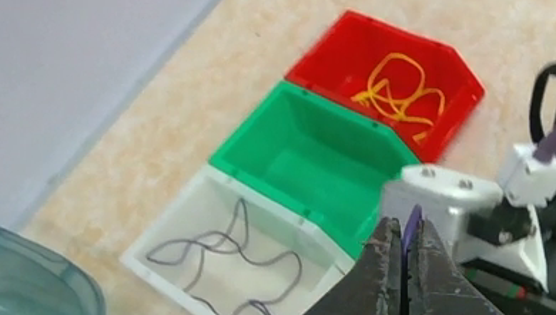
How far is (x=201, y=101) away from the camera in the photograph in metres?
0.79

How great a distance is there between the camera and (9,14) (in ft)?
2.27

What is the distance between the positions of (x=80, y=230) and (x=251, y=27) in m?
0.33

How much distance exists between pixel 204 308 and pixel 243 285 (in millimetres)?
90

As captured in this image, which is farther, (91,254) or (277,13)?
(277,13)

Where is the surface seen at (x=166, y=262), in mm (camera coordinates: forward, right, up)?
(622, -102, -101)

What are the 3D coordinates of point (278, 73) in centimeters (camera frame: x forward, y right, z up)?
(78.4, 0.5, 10.5)

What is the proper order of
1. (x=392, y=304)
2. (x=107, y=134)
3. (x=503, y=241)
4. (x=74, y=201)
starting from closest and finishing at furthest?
(x=392, y=304), (x=503, y=241), (x=74, y=201), (x=107, y=134)

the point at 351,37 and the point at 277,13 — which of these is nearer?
the point at 351,37

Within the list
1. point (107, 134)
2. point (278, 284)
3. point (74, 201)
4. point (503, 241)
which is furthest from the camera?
point (107, 134)

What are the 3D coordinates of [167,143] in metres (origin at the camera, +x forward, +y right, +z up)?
(0.768, -0.124, 0.017)

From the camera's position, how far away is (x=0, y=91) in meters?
0.71

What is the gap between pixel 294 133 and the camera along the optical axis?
27.47 inches

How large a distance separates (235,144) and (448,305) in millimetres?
555

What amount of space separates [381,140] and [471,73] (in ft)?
0.43

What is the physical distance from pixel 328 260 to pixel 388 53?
0.25m

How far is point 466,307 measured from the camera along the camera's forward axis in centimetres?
8.8

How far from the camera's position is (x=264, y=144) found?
671 millimetres

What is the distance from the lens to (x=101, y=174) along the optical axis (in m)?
0.77

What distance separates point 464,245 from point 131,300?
1.598ft

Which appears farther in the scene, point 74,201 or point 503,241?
point 74,201

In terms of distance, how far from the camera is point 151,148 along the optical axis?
2.520ft

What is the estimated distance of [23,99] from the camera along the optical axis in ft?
2.42
